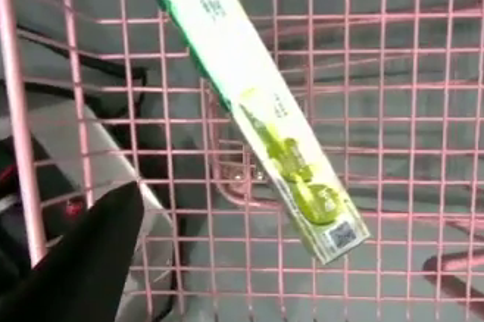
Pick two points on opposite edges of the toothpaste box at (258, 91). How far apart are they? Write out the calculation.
Real size ≈ 3.8 cm
Endpoints: (228, 109), (281, 79)
Apparent size = √((281 − 228)² + (109 − 79)²) = 61 px
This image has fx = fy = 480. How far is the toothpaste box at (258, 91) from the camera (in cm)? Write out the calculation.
Depth = focal length × real size ÷ apparent size = 480 × 3.8 ÷ 61 = 29.9 cm
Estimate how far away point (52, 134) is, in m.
0.73
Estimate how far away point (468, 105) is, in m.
0.93
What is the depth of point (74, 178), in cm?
75.2
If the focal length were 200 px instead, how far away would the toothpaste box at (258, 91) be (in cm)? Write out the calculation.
Depth = focal length × real size ÷ apparent size = 200 × 3.8 ÷ 61 = 12.5 cm
